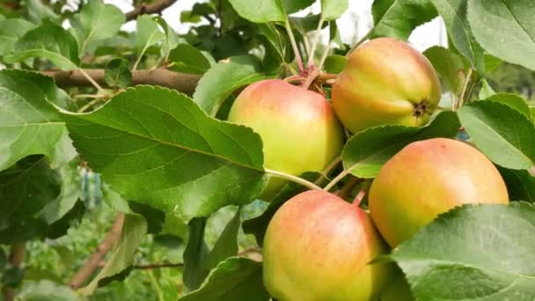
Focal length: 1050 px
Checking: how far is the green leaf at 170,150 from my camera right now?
around 445 millimeters
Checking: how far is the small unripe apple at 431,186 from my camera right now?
around 399 millimeters
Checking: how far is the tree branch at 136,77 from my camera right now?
around 657 millimeters
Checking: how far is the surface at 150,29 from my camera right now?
around 731 millimeters
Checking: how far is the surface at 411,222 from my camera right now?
around 400 millimeters
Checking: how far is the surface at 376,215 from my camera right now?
around 416 millimeters
